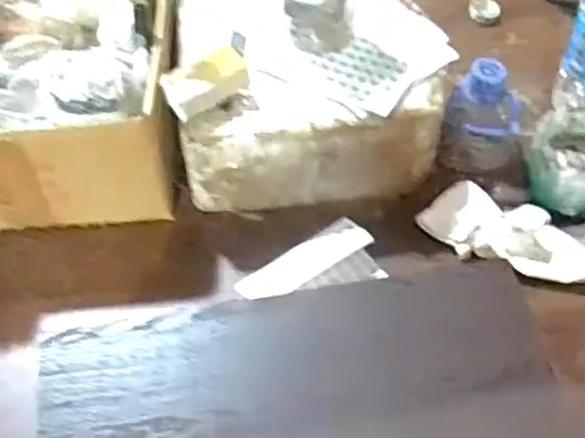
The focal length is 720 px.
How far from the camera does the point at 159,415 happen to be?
37.9 cm

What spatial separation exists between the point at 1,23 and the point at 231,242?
302 millimetres

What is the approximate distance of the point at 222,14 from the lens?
69.0cm

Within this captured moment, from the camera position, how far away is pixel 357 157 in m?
0.637

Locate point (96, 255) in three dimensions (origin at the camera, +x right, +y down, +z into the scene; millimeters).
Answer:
(-177, 36, 655)

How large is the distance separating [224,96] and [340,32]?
12.1 cm

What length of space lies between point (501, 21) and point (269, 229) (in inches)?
15.81

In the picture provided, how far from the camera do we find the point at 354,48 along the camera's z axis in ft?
2.150

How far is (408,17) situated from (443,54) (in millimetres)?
54

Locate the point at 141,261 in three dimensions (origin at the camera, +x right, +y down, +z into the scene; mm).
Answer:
(-138, 41, 657)

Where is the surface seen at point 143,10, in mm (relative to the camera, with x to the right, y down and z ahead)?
(-126, -171, 639)

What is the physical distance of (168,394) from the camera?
0.387 m

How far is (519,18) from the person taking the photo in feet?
2.827

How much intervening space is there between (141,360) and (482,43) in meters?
0.600

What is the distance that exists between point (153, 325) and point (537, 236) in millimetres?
376

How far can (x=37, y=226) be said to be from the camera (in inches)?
25.64

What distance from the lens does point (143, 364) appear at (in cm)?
39.6

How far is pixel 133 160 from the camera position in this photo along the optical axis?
60.3 cm
